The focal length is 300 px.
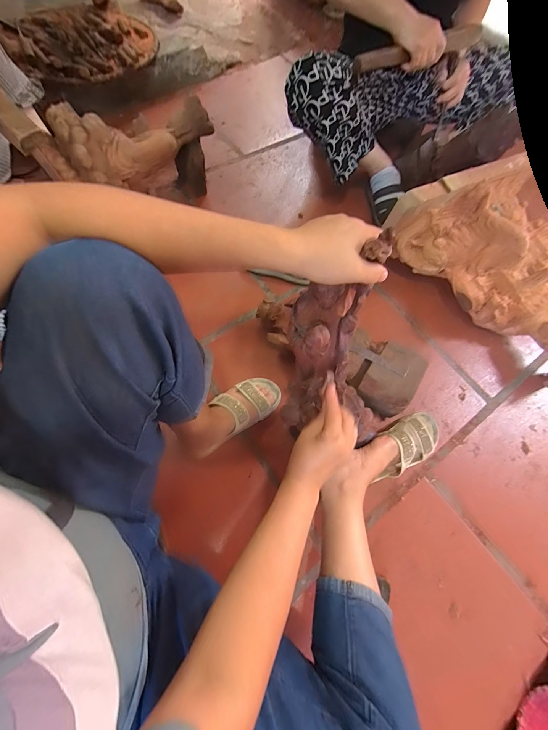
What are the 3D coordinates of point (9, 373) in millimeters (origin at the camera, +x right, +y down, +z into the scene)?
(-204, 7, 231)

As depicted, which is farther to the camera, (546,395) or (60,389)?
(546,395)

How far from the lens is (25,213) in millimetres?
210

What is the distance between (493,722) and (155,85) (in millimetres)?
1764

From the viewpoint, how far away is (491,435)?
26.50 inches

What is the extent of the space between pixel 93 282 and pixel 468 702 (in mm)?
798

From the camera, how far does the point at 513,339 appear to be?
767 millimetres

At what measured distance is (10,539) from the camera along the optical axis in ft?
0.648

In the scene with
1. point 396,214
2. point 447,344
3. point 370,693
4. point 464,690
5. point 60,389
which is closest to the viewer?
point 60,389

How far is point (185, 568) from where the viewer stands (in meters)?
0.417

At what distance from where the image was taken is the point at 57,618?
8.00 inches

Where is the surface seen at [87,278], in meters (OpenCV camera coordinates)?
(-0.123, -0.057, 0.197)

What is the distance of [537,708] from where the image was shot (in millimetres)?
487

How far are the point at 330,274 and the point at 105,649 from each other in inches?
13.86

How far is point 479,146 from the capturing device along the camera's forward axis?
0.676 m

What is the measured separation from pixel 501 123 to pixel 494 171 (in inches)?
3.38

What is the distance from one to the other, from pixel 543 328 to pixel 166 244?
84.3 centimetres

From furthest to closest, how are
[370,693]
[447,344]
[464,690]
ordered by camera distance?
[447,344]
[464,690]
[370,693]

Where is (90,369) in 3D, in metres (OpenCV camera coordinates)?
(-0.133, 0.003, 0.216)

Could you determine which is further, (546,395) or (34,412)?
(546,395)

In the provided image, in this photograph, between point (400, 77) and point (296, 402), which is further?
point (400, 77)

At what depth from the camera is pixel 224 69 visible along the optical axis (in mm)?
1098

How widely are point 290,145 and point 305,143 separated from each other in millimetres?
51
